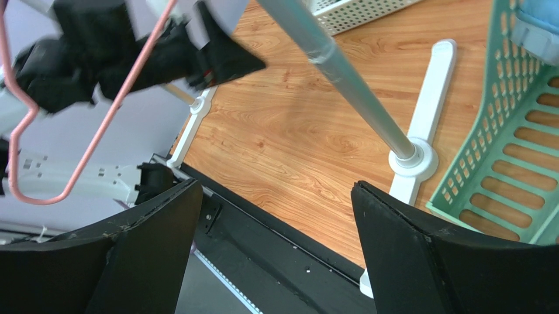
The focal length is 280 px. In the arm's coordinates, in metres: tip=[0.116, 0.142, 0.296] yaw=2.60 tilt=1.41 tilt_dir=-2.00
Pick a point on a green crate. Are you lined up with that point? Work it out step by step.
Green crate: at (517, 77)
Spot straight below the gripper: (410, 256)
Offset right in the image ≈ 0.158 m
Offset up in the image ≈ 0.160 m
Image right, in the arm's axes = (cos(yaw), sin(yaw)) = (cos(2.60), sin(2.60)) = (-0.857, 0.516)
Image up, in the arm's axes = (-sin(yaw), cos(yaw)) = (-0.516, -0.857)
Move = offset right · image right + offset up · image up = 0.158 · (-0.857, 0.516) + 0.160 · (-0.516, -0.857) = (-0.218, -0.056) m
Goal = tip + move = (0.116, 0.142) + (-0.218, -0.056) = (-0.102, 0.086) m
Length of the move = √((-0.218)² + (-0.056)²) = 0.225 m
Lined up (within 0.02 m)? 0.225 ≥ 0.02, so no
